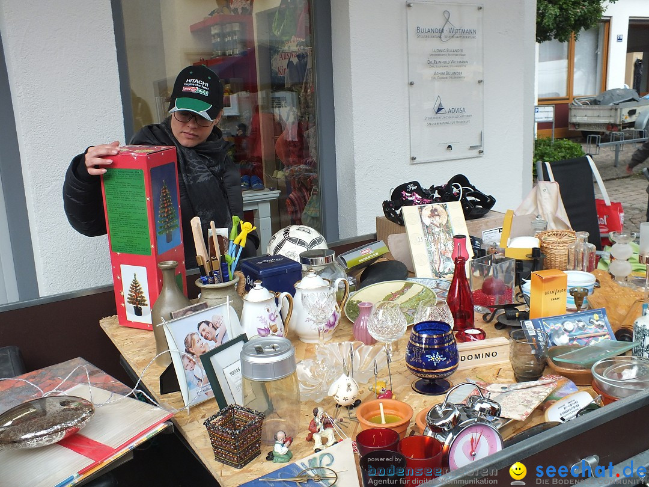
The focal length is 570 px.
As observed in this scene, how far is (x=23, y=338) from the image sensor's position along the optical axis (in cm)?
211

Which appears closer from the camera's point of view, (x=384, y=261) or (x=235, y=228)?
(x=235, y=228)

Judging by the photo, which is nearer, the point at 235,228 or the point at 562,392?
the point at 562,392

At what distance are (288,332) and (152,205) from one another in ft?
2.05

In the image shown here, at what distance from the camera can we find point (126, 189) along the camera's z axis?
1.93 meters

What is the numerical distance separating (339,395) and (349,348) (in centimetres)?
21

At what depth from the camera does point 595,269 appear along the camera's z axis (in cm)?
240

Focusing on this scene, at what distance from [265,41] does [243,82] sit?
1.06ft

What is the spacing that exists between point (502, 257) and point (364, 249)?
1.77 ft

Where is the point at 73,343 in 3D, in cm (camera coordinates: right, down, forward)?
(-98, 39, 222)

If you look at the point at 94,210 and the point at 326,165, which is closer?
the point at 94,210

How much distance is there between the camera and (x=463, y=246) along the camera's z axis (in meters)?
2.35

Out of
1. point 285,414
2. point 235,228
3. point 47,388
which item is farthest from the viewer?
point 235,228

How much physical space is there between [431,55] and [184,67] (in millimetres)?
1772

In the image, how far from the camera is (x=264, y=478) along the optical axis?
45.9 inches

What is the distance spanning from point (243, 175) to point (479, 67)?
2027 millimetres

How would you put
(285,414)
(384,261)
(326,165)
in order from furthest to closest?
(326,165) → (384,261) → (285,414)

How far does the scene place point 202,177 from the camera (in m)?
2.53

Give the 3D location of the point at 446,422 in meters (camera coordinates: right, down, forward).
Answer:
(0.26, 0.38, 1.21)

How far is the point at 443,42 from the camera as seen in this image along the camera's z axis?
4172mm

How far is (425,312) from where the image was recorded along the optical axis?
1757 millimetres

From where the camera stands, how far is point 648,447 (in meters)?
1.32

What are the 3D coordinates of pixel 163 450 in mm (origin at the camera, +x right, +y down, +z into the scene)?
(-642, 821, 2254)
